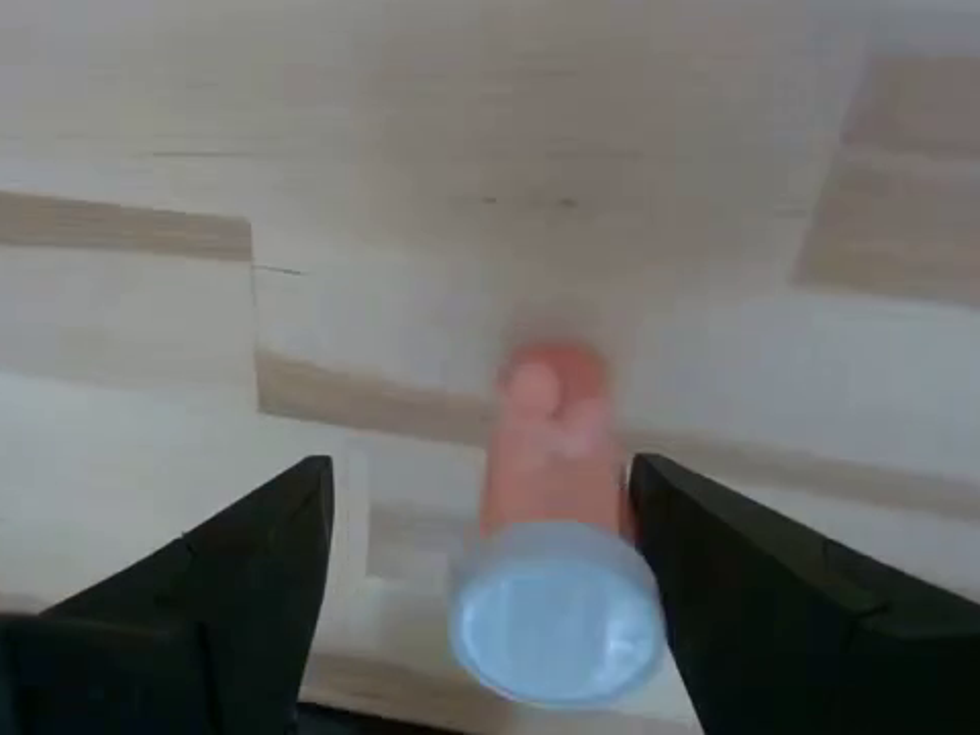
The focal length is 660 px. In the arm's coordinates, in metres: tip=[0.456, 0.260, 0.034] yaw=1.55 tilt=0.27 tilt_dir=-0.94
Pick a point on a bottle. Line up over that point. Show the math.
Bottle: at (556, 460)
Spot straight below the gripper: (484, 484)
Gap right in the picture ≈ 0.011 m
Gap up in the picture ≈ 0.006 m
Picture right, in the arm's axes = (cos(yaw), sin(yaw)) = (cos(1.55), sin(1.55)) = (0.021, 1.000)
Picture up, in the arm's axes = (-sin(yaw), cos(yaw)) = (-1.000, 0.021)
Move = gap right · picture right + gap up · picture up = 0.011 · (0.021, 1.000) + 0.006 · (-1.000, 0.021) = (-0.006, 0.011) m
Goal = tip + move = (0.456, 0.260) + (-0.006, 0.011) = (0.450, 0.271) m
Distance to move = √((-0.006)² + 0.011²) = 0.013 m
Lined up before the move (within 0.02 m)? 0.013 < 0.02, so yes
